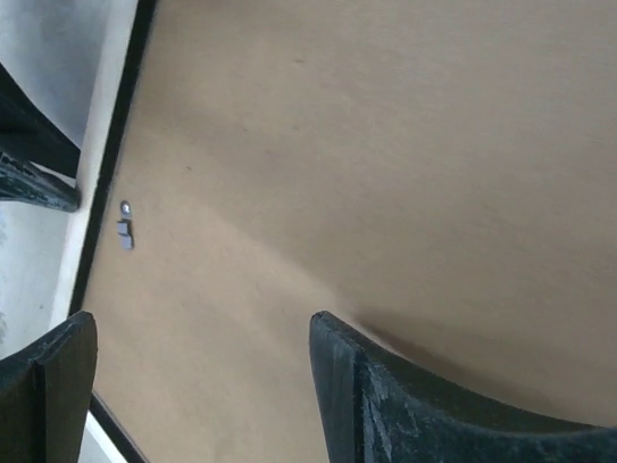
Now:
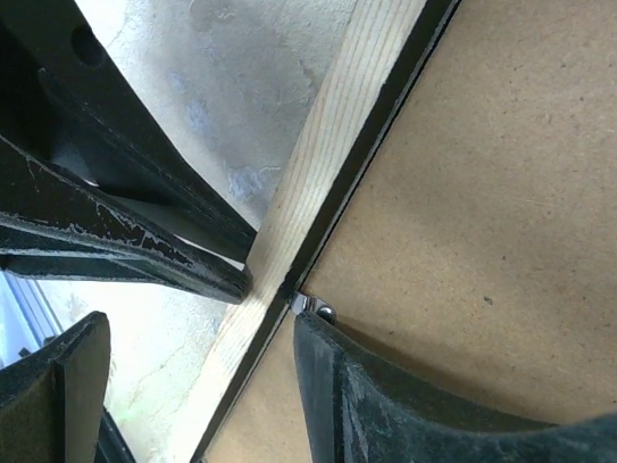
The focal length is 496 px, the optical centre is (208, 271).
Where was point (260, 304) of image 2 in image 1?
[86, 208]
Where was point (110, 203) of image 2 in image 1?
out of view
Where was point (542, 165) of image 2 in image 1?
[200, 94]
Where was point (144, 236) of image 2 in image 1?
[3, 155]
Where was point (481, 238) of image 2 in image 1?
[185, 138]
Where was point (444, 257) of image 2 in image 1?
[173, 154]
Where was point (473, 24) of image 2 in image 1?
[166, 27]
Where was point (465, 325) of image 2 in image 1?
[187, 191]
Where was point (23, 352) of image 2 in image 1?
out of view
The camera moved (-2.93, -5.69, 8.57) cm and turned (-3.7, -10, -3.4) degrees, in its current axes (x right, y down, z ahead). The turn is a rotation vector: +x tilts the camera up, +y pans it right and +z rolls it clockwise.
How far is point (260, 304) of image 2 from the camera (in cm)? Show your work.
Same point in image 1: (86, 208)
Lens distortion: small
Corrected for the turn = (86, 208) rotated by (3.7, 10, 3.4) degrees = (179, 173)
Disparity in y = 173 - 304 = -131 px
Pixels from centre = 173 - 271 = -98 px
Depth = (focal length * move down - pixels from centre * move ahead) / disparity = (496 * (-5.69) - (-98) * 8.57) / (-131) = (-2822.24 - (-839.86)) / (-131) = -1982.38 / (-131) = 15.1 cm
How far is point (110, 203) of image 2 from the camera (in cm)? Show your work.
Same point in image 1: out of view, so can't triangulate
Estimated depth: about 12.1 cm
